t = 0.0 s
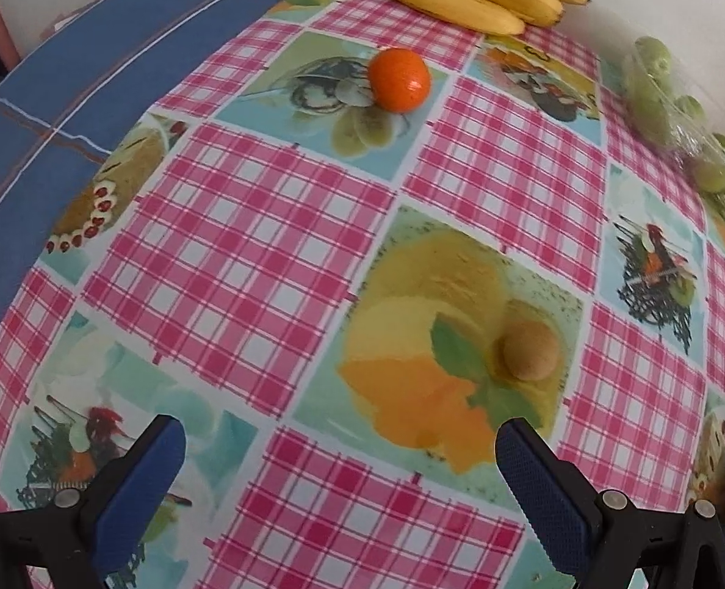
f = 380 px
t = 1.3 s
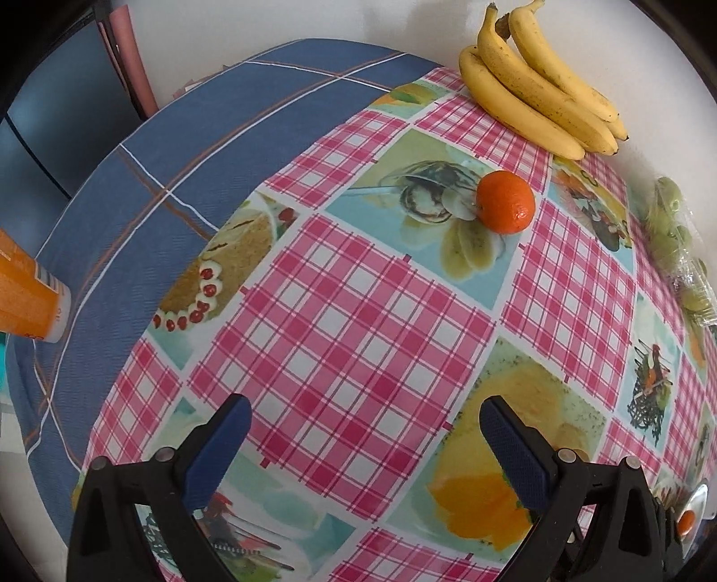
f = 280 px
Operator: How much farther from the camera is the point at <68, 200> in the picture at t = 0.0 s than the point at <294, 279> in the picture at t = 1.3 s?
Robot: 1.0 in.
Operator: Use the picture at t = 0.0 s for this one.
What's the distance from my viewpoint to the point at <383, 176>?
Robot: 7.5 in.
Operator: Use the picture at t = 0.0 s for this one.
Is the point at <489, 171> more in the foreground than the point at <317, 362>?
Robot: No.
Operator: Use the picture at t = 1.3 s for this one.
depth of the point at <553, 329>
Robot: 5.6 in.
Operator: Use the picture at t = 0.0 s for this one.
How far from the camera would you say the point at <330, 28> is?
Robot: 9.4 in.
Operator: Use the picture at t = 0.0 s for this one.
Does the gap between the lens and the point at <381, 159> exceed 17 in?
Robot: No.
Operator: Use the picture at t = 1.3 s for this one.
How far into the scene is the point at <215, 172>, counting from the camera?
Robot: 6.7 in.
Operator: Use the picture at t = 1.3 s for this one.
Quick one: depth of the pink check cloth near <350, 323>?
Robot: 5.4 in.
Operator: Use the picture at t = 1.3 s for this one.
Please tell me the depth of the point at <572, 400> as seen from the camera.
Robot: 5.0 in.
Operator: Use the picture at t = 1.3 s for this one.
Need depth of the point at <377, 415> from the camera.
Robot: 4.9 in.
